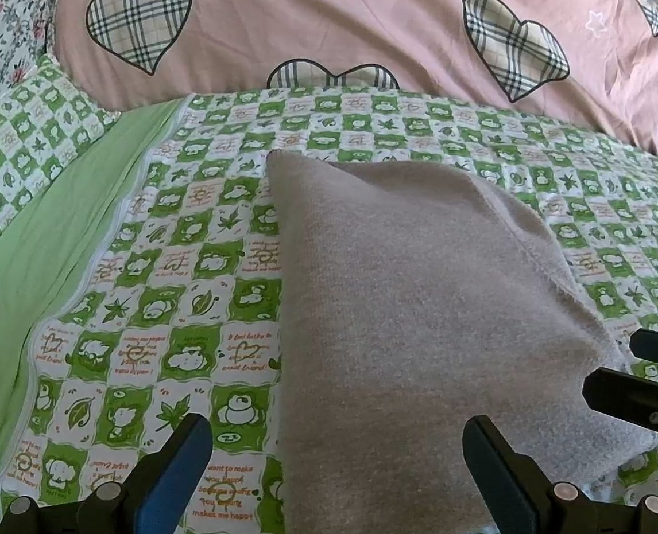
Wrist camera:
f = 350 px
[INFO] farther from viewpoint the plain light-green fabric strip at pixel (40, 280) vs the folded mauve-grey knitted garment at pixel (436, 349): the plain light-green fabric strip
